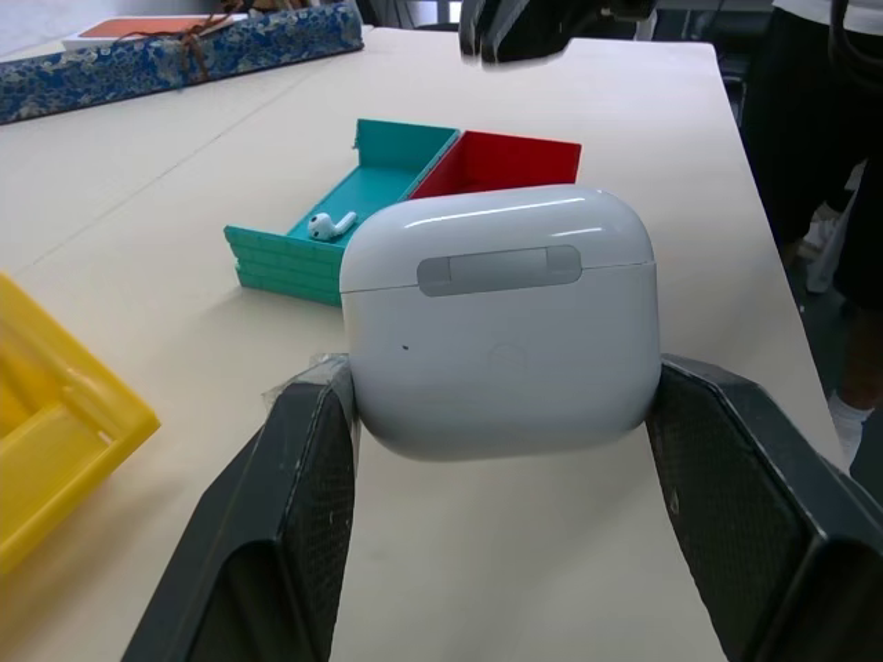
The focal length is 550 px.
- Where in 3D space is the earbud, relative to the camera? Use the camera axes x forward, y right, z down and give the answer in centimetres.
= (30.0, -6.4, -6.0)
